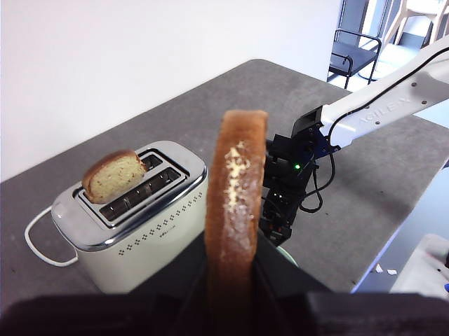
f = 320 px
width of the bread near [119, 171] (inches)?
2.6 inches
